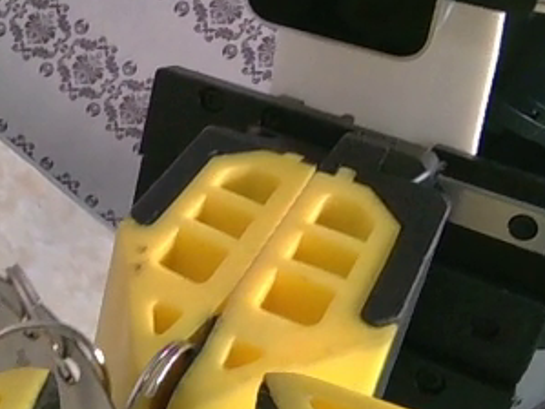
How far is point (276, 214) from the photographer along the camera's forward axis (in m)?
0.136

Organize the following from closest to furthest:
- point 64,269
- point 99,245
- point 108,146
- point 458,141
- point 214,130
1. point 214,130
2. point 458,141
3. point 64,269
4. point 99,245
5. point 108,146

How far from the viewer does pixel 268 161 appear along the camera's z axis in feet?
0.486

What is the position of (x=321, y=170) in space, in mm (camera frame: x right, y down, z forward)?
(9, -7, 149)

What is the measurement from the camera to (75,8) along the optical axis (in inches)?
25.31

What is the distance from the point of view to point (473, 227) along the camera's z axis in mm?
171

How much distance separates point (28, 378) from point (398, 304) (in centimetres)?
6.2

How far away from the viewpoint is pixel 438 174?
0.170m

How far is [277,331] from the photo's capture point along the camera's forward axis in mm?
115

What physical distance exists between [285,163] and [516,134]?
0.370ft

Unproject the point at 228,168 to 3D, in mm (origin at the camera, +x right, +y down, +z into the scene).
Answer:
(-9, -7, 144)

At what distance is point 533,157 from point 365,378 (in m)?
0.149

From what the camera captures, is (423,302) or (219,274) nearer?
(219,274)

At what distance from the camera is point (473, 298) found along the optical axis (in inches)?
6.67

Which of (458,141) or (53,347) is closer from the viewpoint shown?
(53,347)

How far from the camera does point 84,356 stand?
10.6 cm

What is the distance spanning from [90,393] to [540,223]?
0.106m

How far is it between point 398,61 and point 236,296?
67mm

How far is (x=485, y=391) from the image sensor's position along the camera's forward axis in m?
0.170

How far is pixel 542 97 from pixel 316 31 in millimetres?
98

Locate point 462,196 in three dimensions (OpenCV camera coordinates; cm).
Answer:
(4.2, -0.2, 17.0)

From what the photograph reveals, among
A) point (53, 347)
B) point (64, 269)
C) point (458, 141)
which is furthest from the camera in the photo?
point (64, 269)
